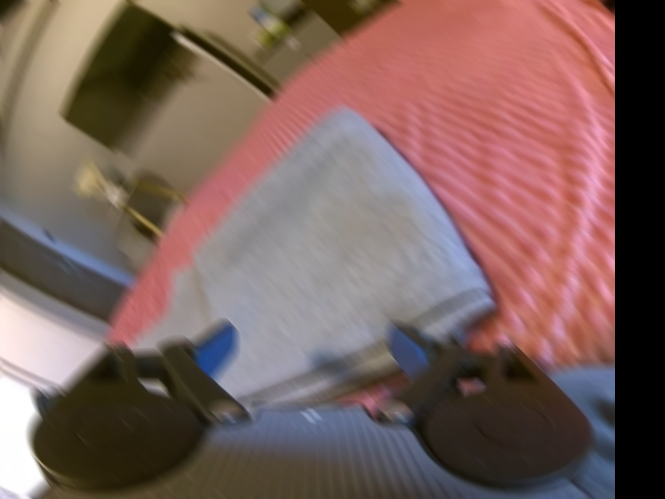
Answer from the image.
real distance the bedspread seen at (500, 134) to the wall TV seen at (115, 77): 233.0 centimeters.
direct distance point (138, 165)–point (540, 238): 257.7 centimeters.
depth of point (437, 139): 24.5 centimeters.
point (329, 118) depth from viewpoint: 29.1 centimeters.
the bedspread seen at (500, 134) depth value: 19.3 centimeters.
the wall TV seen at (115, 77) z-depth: 138.4 centimeters.
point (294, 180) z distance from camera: 30.5 centimeters.
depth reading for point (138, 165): 199.6 centimeters.
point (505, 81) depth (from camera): 20.1 centimeters.
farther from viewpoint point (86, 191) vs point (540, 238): Point (86, 191).
